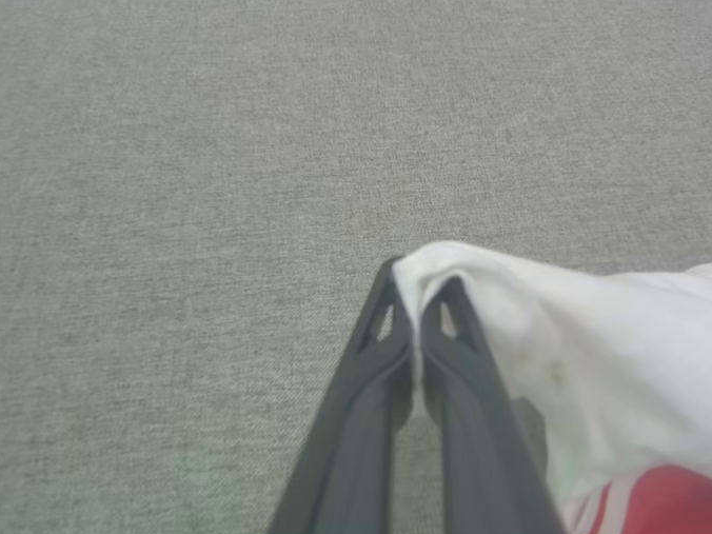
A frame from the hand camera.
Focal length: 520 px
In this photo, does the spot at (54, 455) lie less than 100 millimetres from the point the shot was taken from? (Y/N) N
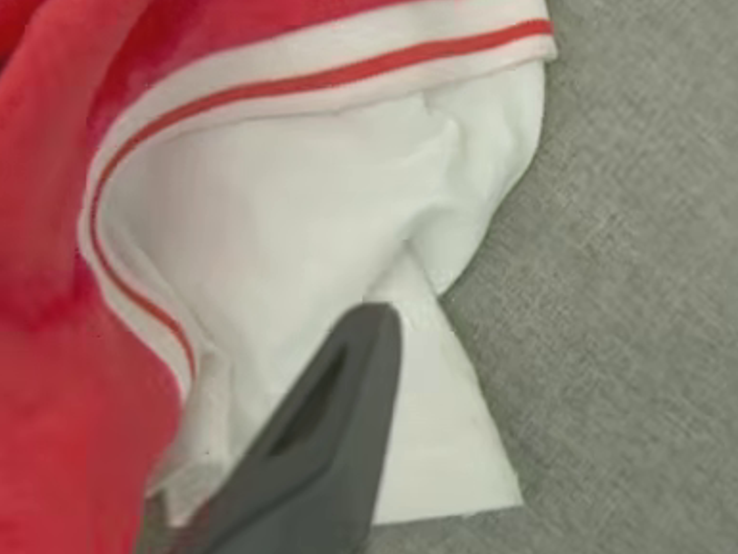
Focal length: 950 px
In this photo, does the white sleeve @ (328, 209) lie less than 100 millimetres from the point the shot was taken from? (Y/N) N
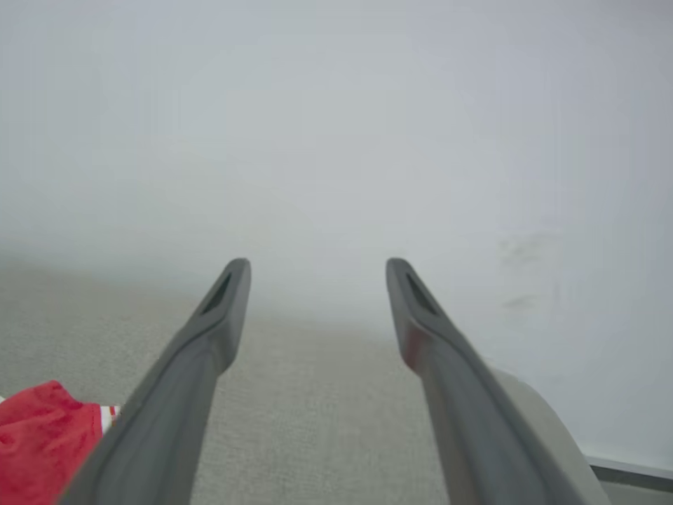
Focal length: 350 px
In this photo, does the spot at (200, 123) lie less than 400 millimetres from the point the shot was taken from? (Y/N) N
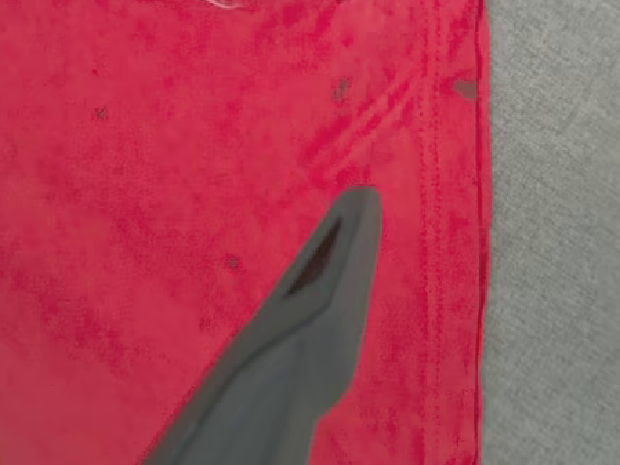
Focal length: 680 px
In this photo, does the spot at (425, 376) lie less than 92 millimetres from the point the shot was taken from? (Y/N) N
